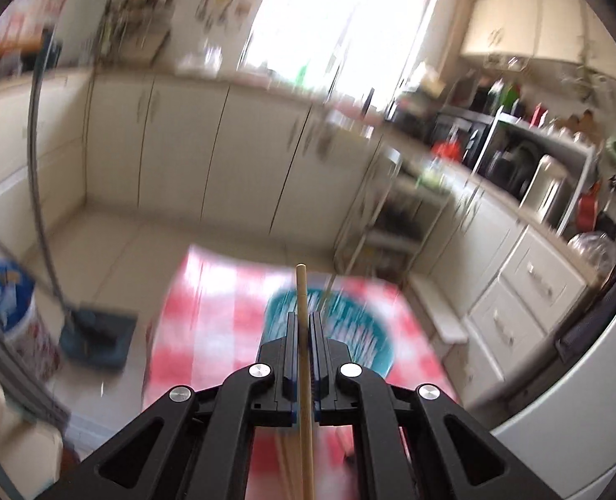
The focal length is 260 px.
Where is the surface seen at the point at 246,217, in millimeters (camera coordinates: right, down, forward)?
(-314, -166, 1273)

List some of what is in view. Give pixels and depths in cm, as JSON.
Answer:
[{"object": "red-and-white checked plastic tablecloth", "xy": [201, 318], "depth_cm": 35.5}]

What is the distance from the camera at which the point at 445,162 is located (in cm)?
115.5

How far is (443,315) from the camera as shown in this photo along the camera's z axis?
903mm

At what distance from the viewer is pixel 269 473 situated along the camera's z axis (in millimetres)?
202

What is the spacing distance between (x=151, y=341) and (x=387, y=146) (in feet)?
4.030

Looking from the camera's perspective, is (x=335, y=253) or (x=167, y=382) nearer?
(x=167, y=382)

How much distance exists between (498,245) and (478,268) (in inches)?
5.35

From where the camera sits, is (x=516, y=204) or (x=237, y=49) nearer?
(x=516, y=204)

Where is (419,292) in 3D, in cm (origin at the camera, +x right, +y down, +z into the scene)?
(47.0, 17.6, 99.7)

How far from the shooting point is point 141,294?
817 mm

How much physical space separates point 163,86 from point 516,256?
159.1cm

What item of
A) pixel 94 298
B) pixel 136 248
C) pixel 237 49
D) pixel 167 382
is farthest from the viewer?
pixel 237 49

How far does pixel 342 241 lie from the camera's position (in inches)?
54.41

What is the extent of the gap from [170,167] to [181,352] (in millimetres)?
1049

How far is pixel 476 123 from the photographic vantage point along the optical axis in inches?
43.62

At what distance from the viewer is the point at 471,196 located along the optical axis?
979 millimetres

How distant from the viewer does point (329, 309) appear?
28.5cm
